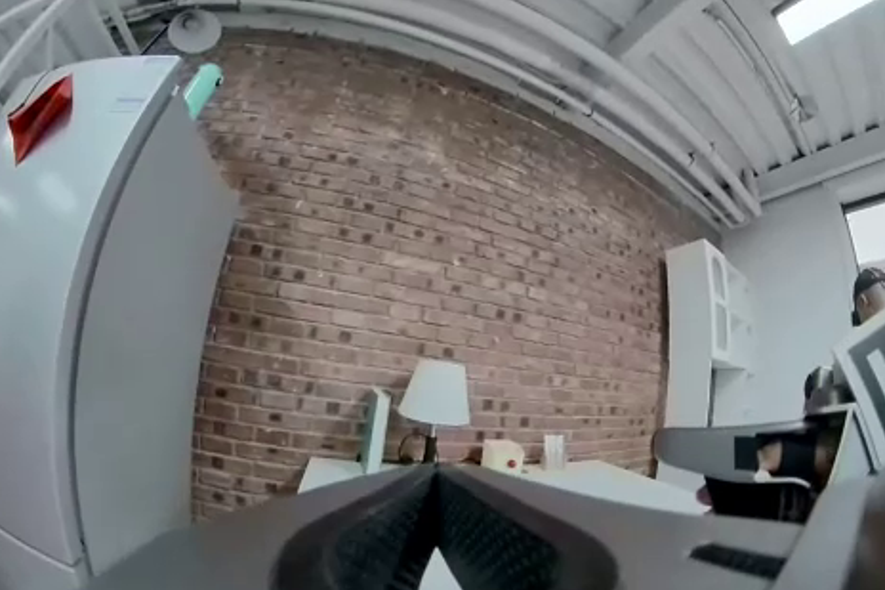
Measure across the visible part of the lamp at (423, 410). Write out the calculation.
Physical span ≈ 18.4 cm
Opposite edges: (399, 410), (468, 410)
Apparent span = 468 − 399 = 69 px
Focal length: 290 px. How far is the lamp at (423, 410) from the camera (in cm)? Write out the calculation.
Distance from the camera = focal length × physical span ÷ apparent span = 290 × 18.4 ÷ 69 = 77.3 cm
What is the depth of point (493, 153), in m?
1.101
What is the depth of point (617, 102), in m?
1.071
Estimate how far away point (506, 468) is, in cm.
83.4
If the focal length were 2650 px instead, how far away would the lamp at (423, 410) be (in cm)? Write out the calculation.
Distance from the camera = focal length × physical span ÷ apparent span = 2650 × 18.4 ÷ 69 = 706.7 cm
